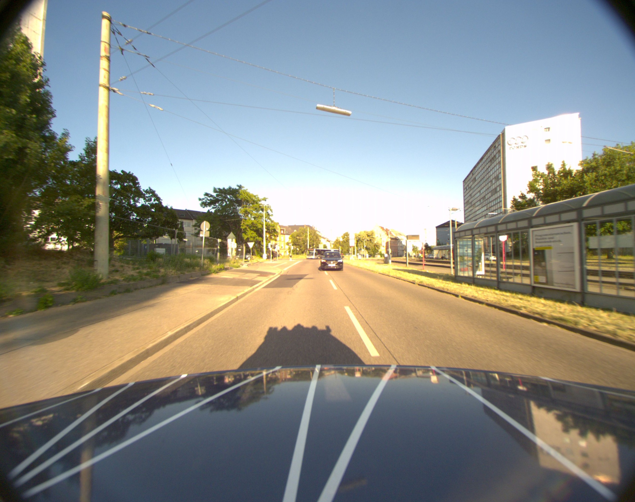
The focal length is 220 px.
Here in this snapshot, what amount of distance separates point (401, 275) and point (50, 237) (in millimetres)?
16098

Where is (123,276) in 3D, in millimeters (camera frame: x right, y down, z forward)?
(-7608, 892, 8671)

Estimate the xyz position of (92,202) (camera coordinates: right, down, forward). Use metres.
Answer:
(-8.48, -1.91, 8.37)

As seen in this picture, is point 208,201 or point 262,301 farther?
point 208,201

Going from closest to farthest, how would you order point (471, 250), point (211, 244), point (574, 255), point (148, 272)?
point (574, 255) → point (148, 272) → point (471, 250) → point (211, 244)

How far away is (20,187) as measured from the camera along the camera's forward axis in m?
6.50

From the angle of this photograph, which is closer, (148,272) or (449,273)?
(148,272)

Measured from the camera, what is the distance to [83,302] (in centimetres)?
614

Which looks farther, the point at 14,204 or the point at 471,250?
the point at 471,250

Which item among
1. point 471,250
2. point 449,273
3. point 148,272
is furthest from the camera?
point 449,273

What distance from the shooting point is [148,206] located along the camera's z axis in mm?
31260

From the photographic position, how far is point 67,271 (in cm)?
758

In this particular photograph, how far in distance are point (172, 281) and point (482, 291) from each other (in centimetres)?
1286

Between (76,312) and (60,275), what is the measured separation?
298cm

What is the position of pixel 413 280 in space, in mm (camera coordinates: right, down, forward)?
(4994, 1400, 11806)

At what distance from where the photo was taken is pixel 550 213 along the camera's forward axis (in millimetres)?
6895

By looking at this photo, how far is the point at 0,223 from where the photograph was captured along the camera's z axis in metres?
6.09

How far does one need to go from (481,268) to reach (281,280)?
1073 centimetres

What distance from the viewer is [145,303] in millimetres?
6730

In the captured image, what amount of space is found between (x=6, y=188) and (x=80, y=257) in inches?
170

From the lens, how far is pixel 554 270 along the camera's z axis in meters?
6.57

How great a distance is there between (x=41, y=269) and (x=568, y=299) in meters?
16.0

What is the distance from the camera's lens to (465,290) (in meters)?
8.76
